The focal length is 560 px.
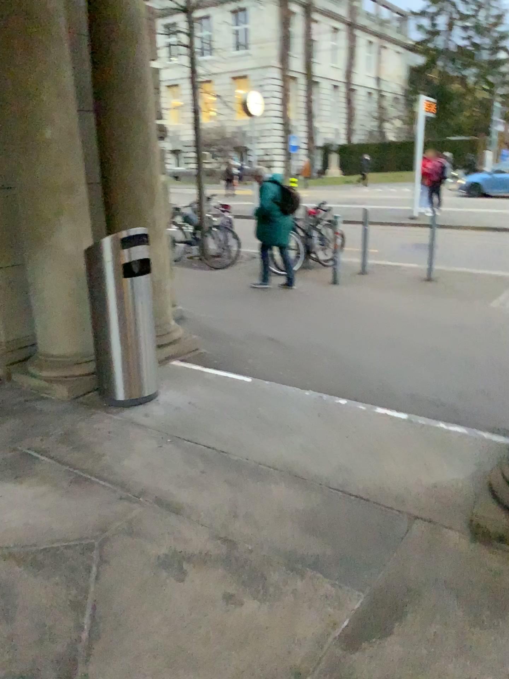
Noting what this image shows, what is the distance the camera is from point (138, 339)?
3.36 m

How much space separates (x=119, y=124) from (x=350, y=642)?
3287 millimetres

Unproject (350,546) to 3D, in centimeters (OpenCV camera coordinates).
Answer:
(36, 79, 207)

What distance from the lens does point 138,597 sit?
6.14 ft

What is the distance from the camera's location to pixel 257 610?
1.80 metres

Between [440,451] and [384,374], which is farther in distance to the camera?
[384,374]

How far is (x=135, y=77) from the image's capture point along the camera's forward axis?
11.8 feet

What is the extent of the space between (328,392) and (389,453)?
1208 mm

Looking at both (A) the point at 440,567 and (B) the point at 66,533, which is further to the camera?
(B) the point at 66,533

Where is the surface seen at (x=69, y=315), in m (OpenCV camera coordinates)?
(-1.14, -0.10, 3.48)

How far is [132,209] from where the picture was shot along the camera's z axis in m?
3.88

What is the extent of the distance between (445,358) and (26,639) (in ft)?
12.0

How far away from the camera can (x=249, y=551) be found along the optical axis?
206 cm

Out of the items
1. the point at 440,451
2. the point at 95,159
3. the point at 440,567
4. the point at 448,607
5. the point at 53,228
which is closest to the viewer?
the point at 448,607

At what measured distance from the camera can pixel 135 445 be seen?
2.88 m

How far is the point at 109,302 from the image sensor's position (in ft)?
10.6

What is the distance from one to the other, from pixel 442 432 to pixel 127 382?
1.82m

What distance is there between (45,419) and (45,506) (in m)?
0.92

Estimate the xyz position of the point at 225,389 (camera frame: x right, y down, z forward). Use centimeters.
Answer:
(-18, 37, 357)

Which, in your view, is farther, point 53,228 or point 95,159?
point 95,159

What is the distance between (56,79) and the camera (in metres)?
3.19

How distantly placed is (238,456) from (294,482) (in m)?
0.36

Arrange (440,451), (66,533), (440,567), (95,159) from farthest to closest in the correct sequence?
(95,159)
(440,451)
(66,533)
(440,567)
